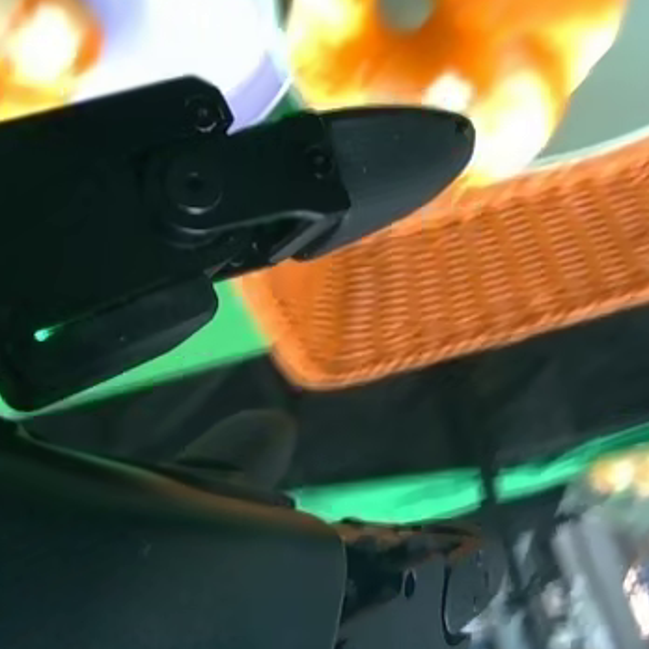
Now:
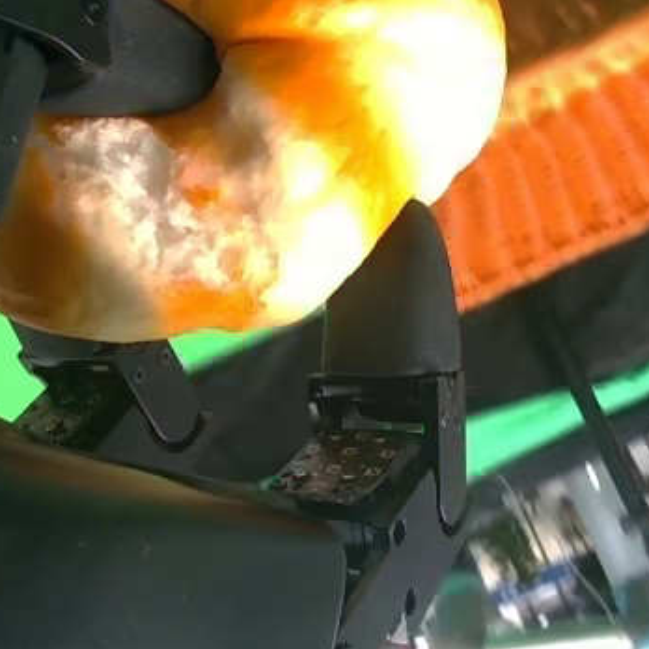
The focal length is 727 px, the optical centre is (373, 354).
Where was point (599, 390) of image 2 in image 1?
[506, 474]
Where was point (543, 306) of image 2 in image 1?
[463, 388]
